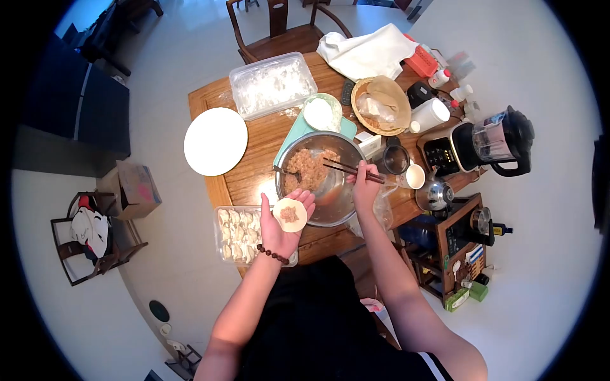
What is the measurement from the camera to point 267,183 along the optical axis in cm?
64.0

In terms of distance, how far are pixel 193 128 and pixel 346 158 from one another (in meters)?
0.553

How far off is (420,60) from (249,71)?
2.731 ft

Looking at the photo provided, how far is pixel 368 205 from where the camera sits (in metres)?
0.474

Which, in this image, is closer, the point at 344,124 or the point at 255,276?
the point at 255,276

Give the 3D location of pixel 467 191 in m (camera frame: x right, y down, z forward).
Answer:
(1.046, 0.037, 0.985)

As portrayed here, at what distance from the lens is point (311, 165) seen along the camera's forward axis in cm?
62.0

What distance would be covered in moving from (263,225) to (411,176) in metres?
0.522

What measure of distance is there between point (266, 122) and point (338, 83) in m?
0.322

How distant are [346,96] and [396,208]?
0.471 meters

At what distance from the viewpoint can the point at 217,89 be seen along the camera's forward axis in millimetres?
629

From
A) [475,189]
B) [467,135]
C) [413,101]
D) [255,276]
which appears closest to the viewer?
[255,276]

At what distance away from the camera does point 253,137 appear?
641mm

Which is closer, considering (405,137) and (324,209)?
(324,209)

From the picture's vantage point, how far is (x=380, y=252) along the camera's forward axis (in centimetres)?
41.1

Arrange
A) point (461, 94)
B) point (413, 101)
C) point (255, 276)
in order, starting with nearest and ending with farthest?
point (255, 276) → point (413, 101) → point (461, 94)

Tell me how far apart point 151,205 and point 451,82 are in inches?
90.25

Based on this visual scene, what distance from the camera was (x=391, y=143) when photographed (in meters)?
0.625

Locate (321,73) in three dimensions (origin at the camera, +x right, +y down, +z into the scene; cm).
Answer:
(4.6, -44.9, 68.5)

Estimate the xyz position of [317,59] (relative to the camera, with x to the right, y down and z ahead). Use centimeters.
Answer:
(3.2, -52.2, 68.5)

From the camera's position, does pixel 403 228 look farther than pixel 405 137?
Yes

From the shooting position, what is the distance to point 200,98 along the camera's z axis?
621mm

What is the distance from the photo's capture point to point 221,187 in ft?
2.048
